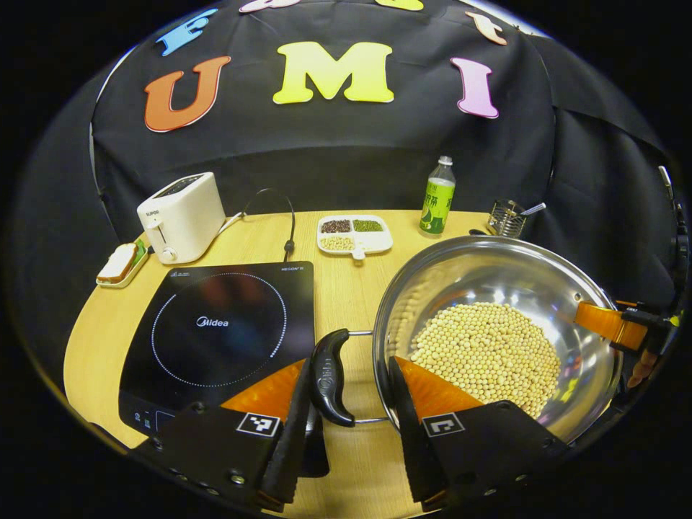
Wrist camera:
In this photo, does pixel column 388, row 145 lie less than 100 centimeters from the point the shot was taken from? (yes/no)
Yes
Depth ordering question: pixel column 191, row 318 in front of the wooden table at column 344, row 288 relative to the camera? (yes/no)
Yes
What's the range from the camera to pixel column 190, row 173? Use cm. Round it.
Looks like 56 centimeters.
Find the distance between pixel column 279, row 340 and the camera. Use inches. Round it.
That's 9 inches.
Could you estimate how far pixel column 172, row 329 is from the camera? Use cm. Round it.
The depth is 22 centimeters.
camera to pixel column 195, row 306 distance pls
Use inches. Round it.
That's 10 inches.
